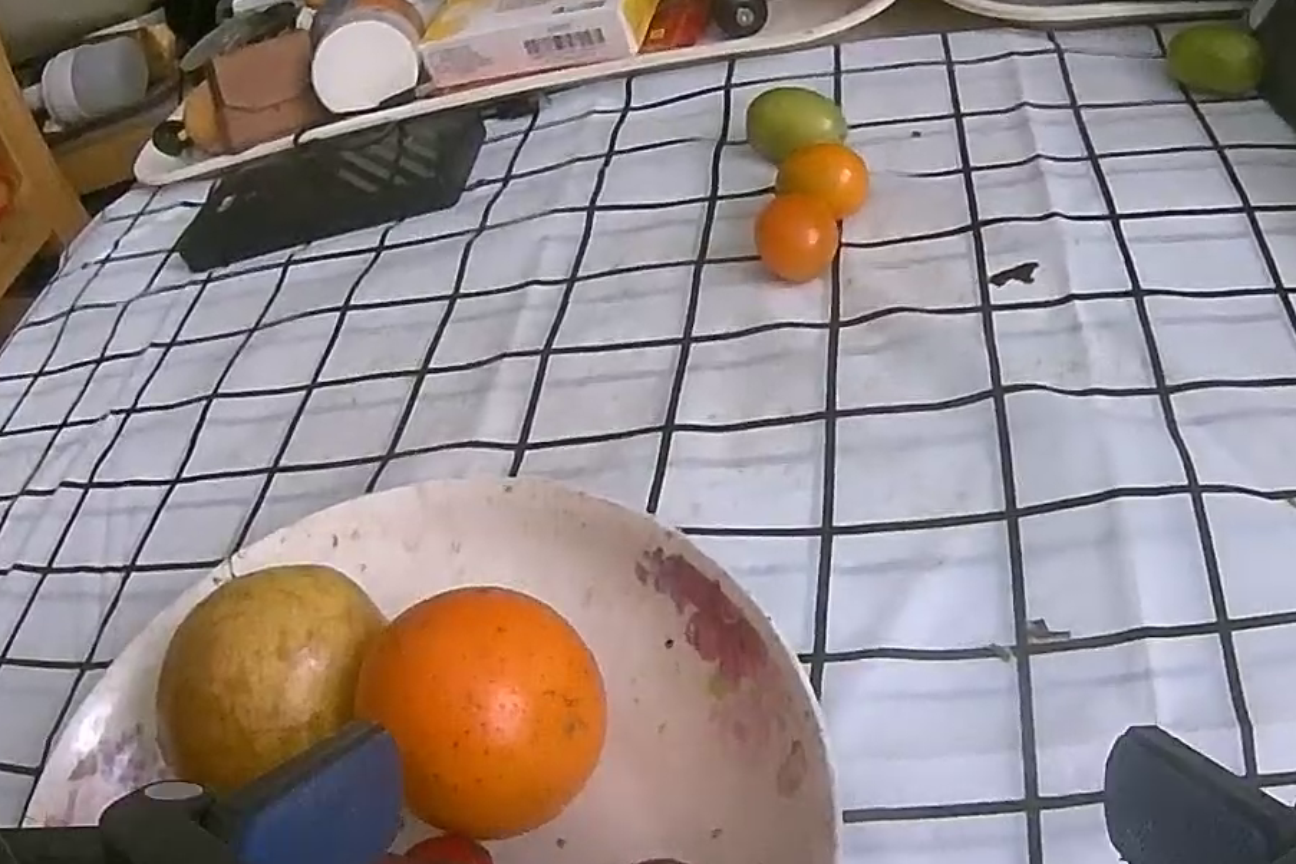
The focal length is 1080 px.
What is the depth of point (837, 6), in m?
0.47
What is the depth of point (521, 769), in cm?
20.0
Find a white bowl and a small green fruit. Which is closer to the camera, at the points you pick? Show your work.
White bowl: at (711, 774), depth ~ 22.3 cm
Small green fruit: at (790, 119), depth ~ 37.9 cm
Depths: 22.3 < 37.9
Closer: white bowl
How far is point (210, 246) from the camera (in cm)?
44.6
